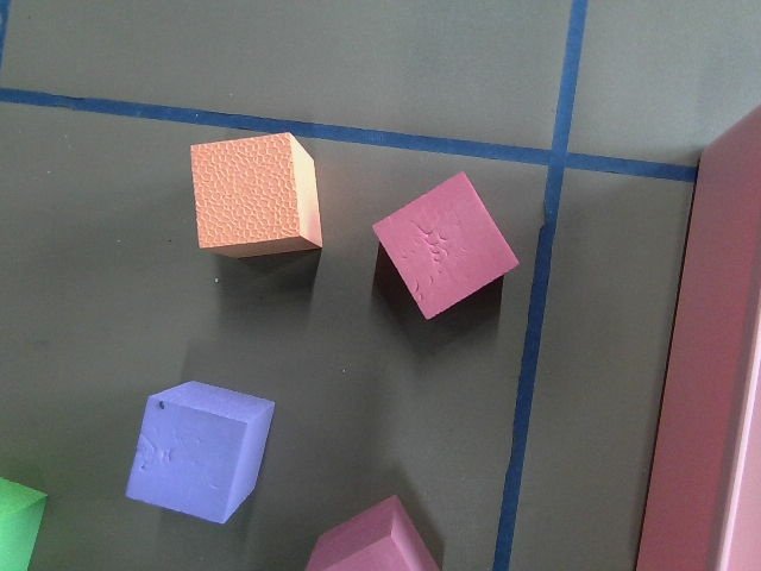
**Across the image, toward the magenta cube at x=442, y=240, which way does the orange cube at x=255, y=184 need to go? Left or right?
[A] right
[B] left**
[A]

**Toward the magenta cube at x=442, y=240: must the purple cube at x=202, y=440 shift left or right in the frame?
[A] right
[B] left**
[A]

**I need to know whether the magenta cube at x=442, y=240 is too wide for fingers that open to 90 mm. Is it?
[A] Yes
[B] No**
[B]

